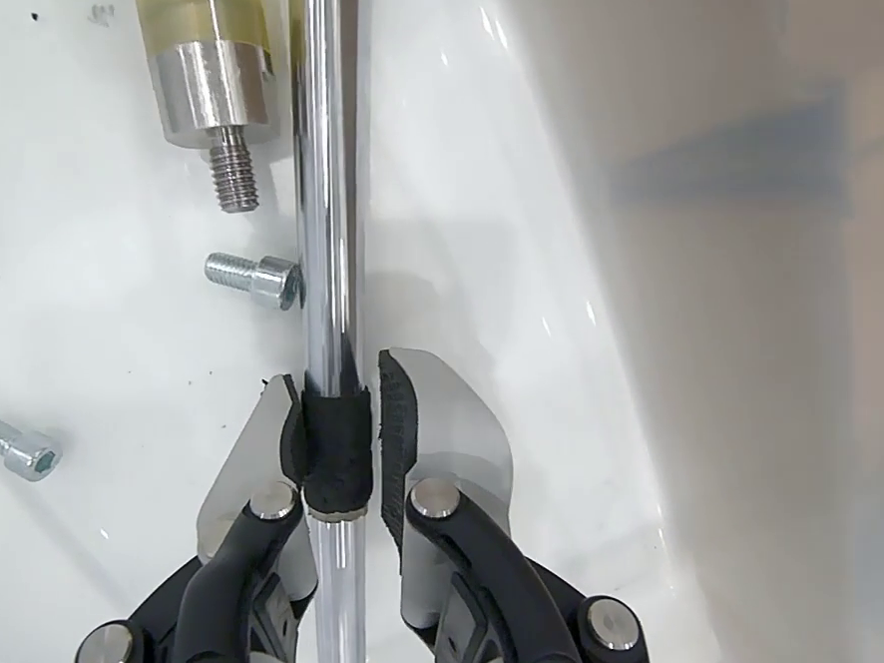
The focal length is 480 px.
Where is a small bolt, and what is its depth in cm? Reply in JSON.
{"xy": [255, 275], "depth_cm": 11.9}
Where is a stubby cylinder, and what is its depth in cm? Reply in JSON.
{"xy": [200, 14], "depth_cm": 8.8}
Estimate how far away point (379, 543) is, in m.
0.154
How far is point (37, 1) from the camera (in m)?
0.101
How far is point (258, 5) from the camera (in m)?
0.094
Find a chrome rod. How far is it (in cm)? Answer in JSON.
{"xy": [327, 162], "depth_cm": 10.0}
